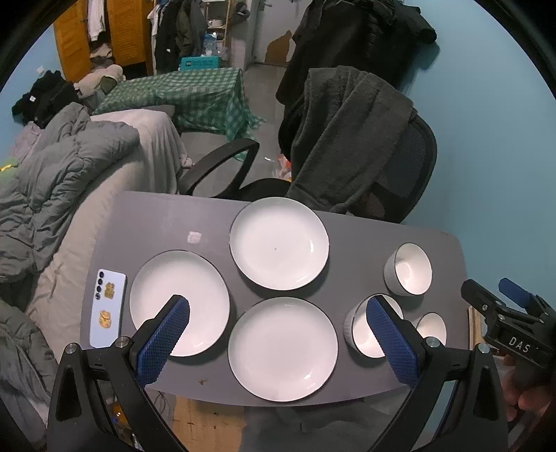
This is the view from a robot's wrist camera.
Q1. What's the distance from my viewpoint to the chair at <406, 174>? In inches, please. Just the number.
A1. 16.8

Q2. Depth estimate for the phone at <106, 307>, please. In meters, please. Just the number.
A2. 0.258

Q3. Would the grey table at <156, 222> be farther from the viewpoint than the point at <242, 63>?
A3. no

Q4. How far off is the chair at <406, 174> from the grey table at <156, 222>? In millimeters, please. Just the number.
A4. 551

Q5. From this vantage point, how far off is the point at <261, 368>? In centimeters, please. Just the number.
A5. 27.2

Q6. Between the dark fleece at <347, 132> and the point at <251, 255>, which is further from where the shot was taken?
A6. dark fleece at <347, 132>

